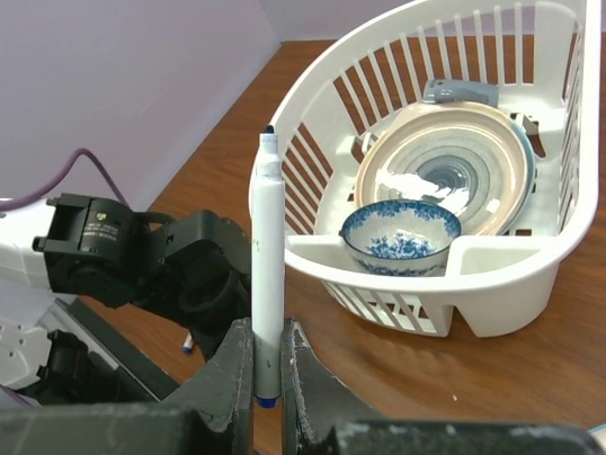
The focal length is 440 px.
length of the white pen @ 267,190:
80 millimetres
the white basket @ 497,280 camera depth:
311 millimetres
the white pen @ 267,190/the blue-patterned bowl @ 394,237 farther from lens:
the blue-patterned bowl
